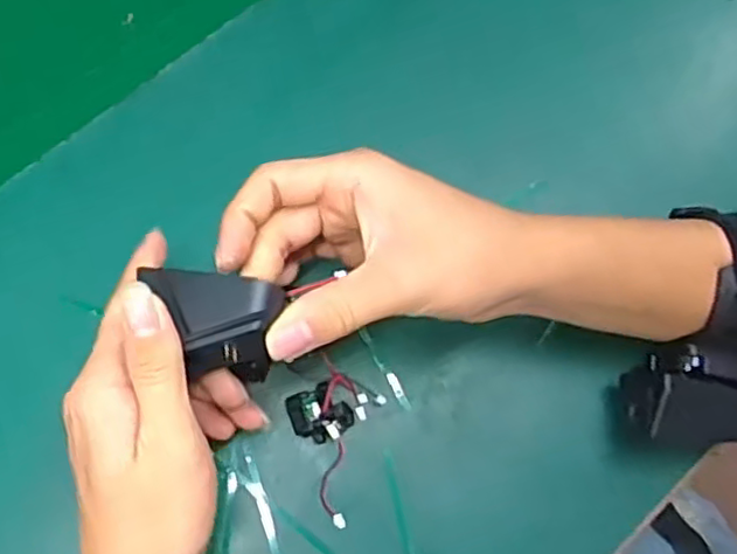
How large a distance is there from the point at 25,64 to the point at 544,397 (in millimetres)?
733

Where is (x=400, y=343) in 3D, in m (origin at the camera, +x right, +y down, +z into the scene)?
(0.013, 0.031, 0.392)

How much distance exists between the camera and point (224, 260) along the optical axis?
11.89 inches

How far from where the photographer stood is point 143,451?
277 mm

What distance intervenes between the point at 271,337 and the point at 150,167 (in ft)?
0.61

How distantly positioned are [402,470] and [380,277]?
125 mm

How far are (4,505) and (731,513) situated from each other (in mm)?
480

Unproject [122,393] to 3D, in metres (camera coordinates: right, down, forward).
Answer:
(-0.099, 0.045, 0.288)

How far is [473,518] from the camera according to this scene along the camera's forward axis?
0.38 meters

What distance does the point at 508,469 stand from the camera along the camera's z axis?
38.4 cm

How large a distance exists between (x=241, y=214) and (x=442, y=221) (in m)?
0.08

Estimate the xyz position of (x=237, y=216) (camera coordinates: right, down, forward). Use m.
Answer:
(-0.057, -0.026, 0.305)

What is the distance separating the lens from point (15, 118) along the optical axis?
0.84 m

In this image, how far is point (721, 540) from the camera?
1.803 feet

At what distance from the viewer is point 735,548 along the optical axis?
1.816 feet

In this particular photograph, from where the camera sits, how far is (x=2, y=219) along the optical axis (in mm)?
387

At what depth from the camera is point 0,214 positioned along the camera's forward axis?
388mm

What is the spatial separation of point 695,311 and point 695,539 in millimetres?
248
